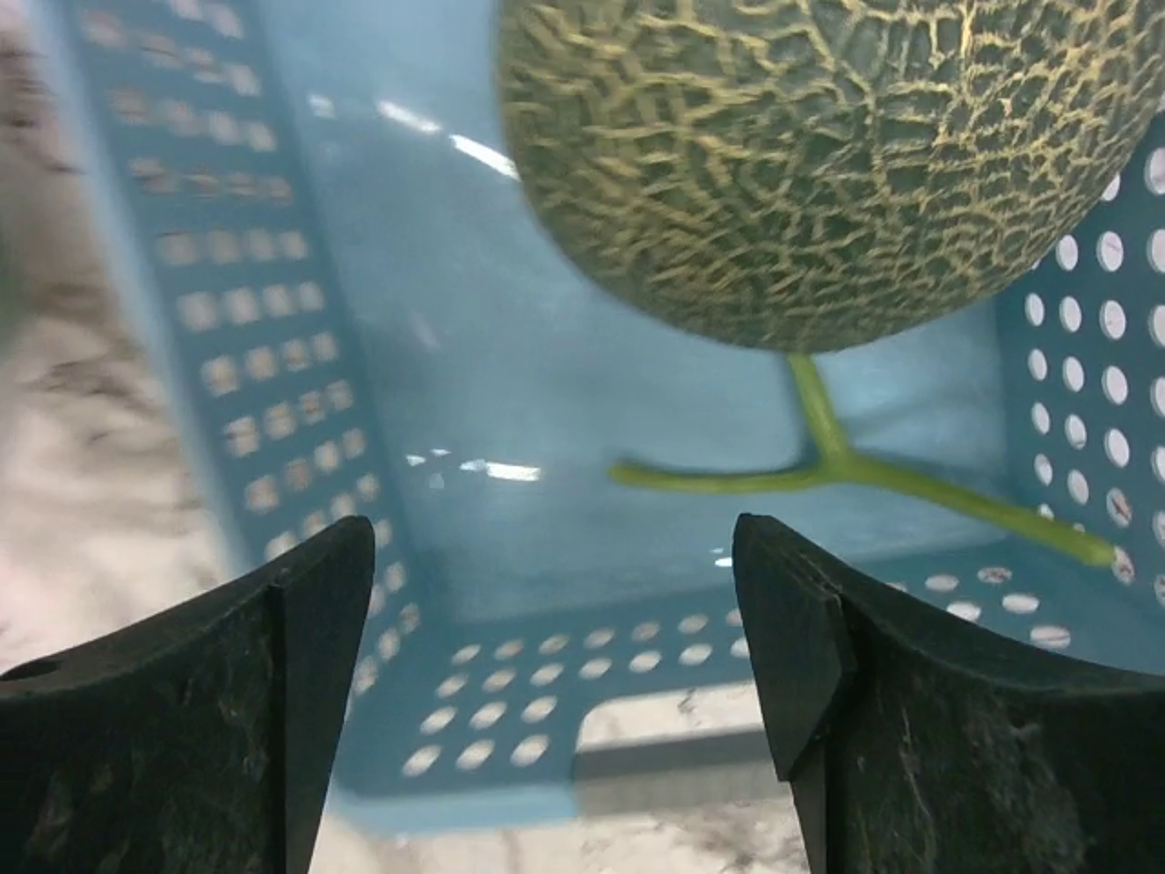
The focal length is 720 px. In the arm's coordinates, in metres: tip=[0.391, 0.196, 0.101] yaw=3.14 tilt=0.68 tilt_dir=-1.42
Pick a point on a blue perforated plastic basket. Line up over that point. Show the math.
Blue perforated plastic basket: at (377, 346)
Spot straight below the gripper: (591, 443)
Error right in the picture ≈ -0.068 m
Error up in the picture ≈ 0.030 m
Picture right, in the arm's axes = (cos(yaw), sin(yaw)) = (cos(3.14), sin(3.14)) = (-1.000, 0.002)
Picture up, in the arm's axes = (-sin(yaw), cos(yaw)) = (-0.002, -1.000)
Move = error right × picture right + error up × picture up = -0.068 × (-1.000, 0.002) + 0.030 × (-0.002, -1.000) = (0.068, -0.030) m
Goal = tip + move = (0.391, 0.196) + (0.068, -0.030) = (0.459, 0.166) m
Distance to move = √(0.068² + (-0.030)²) = 0.074 m
Lined up to begin with (within 0.02 m)? 0.074 ≥ 0.02, so no
